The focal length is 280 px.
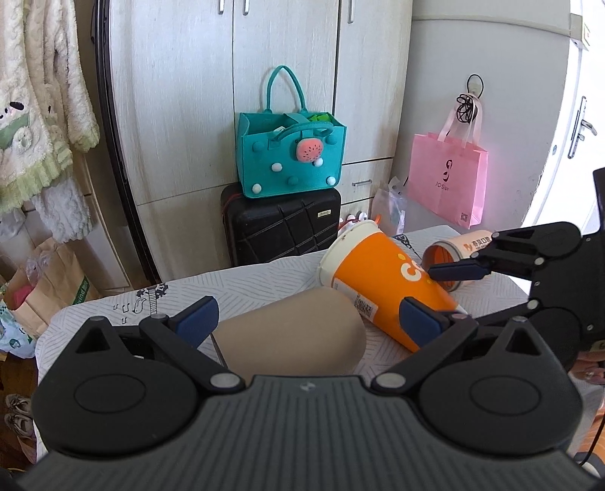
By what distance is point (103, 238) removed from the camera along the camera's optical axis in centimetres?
85.5

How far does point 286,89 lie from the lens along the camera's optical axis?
0.792 m

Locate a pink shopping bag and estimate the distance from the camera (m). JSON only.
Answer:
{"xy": [448, 178], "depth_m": 0.850}

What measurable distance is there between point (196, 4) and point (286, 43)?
0.997 feet

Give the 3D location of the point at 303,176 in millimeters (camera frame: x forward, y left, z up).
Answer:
(779, 7, 158)

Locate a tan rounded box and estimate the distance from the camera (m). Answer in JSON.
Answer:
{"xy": [291, 332], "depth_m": 0.176}

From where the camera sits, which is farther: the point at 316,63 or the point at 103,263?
the point at 103,263

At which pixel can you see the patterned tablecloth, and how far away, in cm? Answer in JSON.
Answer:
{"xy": [242, 287], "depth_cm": 29.6}

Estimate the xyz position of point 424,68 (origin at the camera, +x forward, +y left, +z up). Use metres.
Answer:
(0.899, -0.468, 0.649)

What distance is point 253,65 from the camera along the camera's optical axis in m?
0.713

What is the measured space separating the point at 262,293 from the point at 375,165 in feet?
3.260

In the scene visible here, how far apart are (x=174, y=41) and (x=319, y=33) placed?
1.461ft

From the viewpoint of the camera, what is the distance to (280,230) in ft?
2.635

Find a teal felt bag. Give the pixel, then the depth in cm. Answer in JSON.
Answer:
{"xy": [291, 159], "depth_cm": 72.4}

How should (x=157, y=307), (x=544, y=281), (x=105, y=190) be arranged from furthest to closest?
(x=105, y=190) > (x=157, y=307) > (x=544, y=281)

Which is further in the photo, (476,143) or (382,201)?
(382,201)

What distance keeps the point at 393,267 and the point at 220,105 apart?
2.360 feet

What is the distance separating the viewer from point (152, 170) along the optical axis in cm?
74.4

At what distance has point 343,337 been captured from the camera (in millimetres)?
188

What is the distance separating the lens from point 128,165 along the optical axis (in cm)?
69.6

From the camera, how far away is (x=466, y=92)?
0.759 m

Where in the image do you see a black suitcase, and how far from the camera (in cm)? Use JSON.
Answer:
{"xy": [282, 227], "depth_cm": 79.9}
